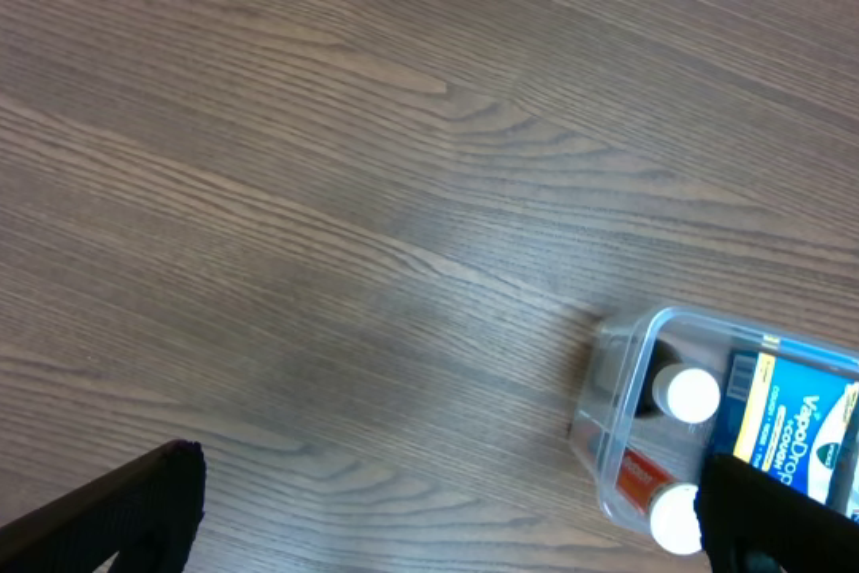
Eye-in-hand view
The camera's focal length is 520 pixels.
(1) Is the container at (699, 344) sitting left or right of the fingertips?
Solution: right
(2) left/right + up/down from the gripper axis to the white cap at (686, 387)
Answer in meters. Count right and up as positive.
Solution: 0.127, -0.097
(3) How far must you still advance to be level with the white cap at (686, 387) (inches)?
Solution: 6.1
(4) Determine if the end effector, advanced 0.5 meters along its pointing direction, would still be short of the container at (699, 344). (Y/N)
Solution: N
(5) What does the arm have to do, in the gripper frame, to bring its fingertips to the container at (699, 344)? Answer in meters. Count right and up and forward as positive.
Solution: 0.193, -0.142, 0.268
